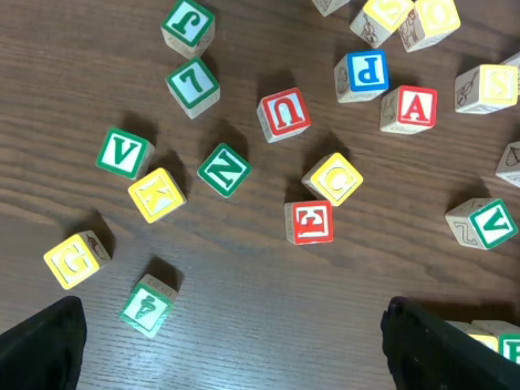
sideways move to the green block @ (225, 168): Left 0.4 cm.
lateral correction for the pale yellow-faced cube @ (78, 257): Left.
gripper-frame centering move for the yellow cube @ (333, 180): Right 7.5 cm / down 3.7 cm.
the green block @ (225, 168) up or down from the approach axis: Down.
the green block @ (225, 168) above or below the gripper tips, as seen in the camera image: Above.
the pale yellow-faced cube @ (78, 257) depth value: 25.3 cm.
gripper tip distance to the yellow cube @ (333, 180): 18.9 cm.
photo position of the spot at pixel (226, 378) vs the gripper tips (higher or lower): Lower.
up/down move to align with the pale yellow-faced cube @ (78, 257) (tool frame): Down 8.2 cm.
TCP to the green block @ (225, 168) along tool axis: 17.0 cm.
